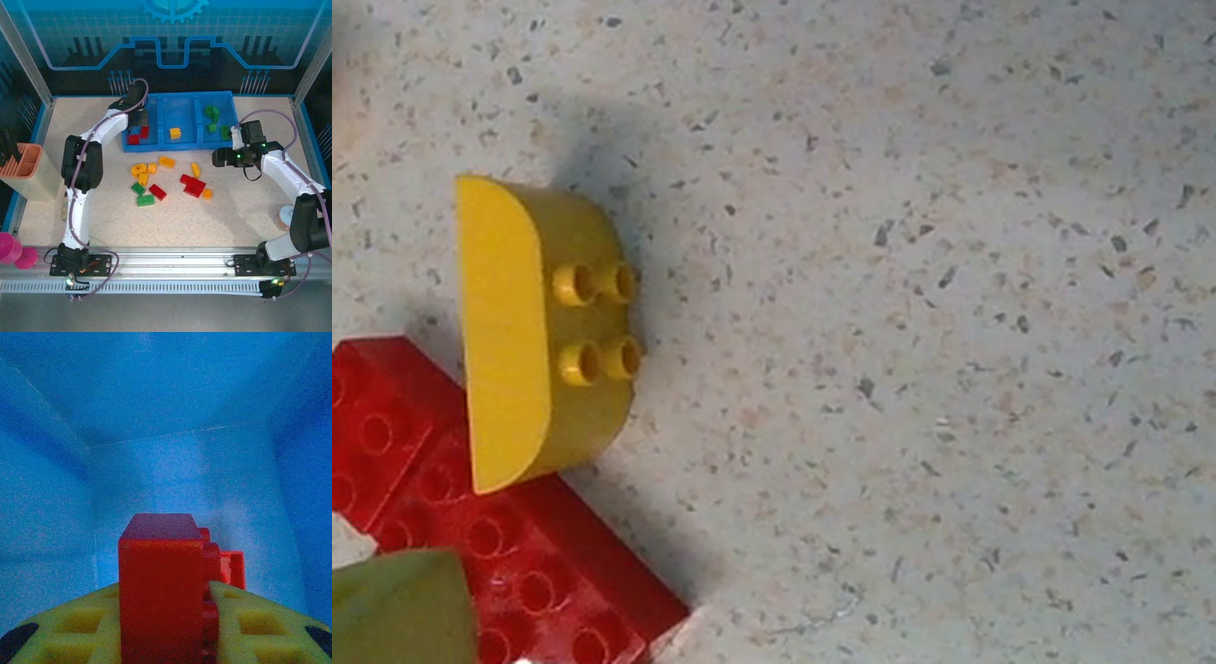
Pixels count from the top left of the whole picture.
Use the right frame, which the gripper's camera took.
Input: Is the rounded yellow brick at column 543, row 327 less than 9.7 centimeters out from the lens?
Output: no
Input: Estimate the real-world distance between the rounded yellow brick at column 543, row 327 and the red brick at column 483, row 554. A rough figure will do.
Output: 5 centimeters
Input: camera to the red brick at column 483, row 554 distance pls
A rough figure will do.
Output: 21 centimeters
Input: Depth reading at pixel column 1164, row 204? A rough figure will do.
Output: 18 centimeters
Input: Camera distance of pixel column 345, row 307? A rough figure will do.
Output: 25 centimeters
